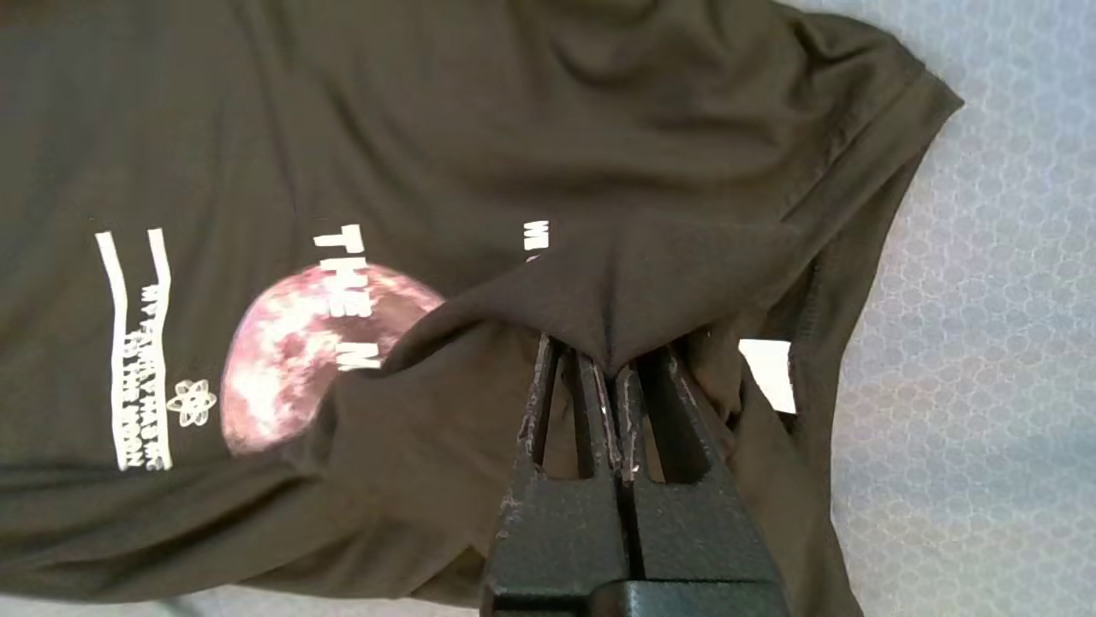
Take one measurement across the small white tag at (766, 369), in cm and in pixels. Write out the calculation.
Actual size ≈ 2.2 cm
Edge pixels: (764, 340), (769, 404)
Size in pixels = √((769 - 764)² + (404 - 340)²) = 64 px
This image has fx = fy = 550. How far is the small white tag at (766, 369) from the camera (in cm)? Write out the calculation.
Depth = focal length × actual size / size in pixels = 550 × 2.2 / 64 = 18.9 cm
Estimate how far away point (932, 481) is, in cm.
20.9
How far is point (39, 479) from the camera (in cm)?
25.8
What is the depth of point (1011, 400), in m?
0.197
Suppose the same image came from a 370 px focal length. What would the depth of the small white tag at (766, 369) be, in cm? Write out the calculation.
Depth = focal length × actual size / size in pixels = 370 × 2.2 / 64 = 12.7 cm
